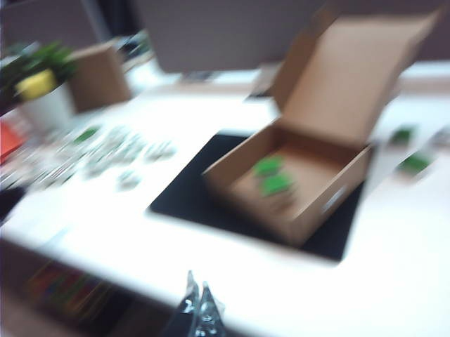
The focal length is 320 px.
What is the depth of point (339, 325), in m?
0.36
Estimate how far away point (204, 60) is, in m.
1.03
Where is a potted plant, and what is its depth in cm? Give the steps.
Pixel: (43, 83)
Edge pixels: (37, 49), (37, 133)
Span in the image = 133 - 49 = 84 px
True span ≈ 24.2 cm
Distance from the camera = focal length * true span / span in the image = 320 * 24.2 / 84 = 92.2 cm
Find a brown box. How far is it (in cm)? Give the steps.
Pixel: (103, 73)
Edge pixels: (68, 84), (123, 69)
Span in the image = sqrt((123 - 68)^2 + (84 - 69)^2) = 57 px
True span ≈ 18.4 cm
Distance from the camera = focal length * true span / span in the image = 320 * 18.4 / 57 = 103.3 cm
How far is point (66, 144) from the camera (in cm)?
90.5
